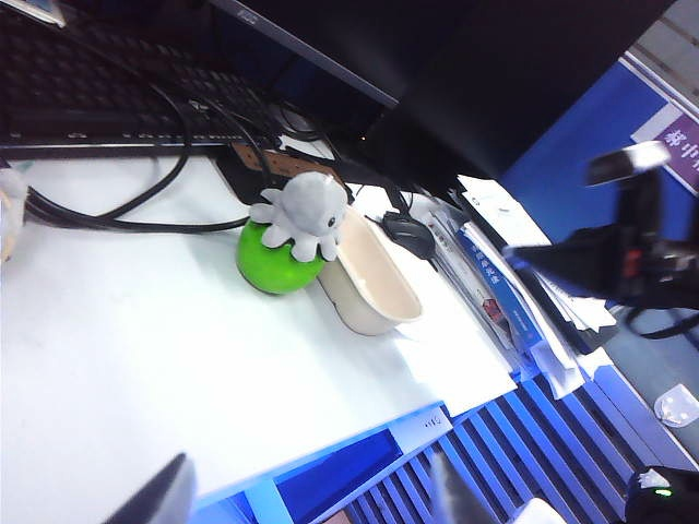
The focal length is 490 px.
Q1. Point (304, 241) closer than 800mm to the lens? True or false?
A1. True.

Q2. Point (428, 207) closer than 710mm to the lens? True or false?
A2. False.

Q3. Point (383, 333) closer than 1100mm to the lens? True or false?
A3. True.

